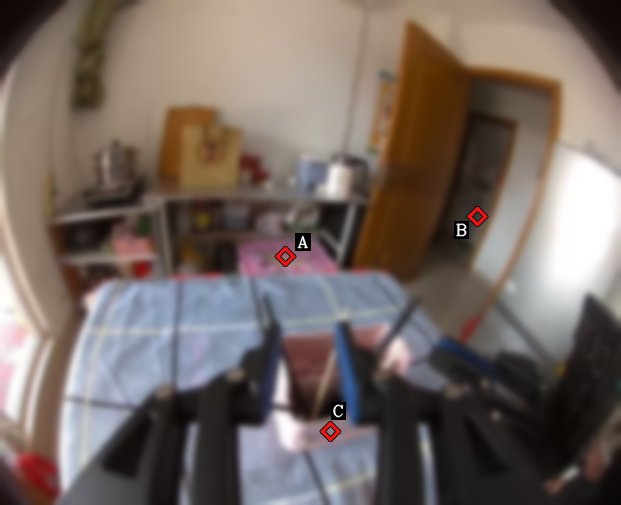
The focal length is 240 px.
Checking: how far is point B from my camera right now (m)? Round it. ~3.2 metres
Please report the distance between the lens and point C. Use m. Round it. ~0.2 metres
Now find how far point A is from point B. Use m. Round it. ~3.5 metres
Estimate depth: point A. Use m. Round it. ~1.4 metres
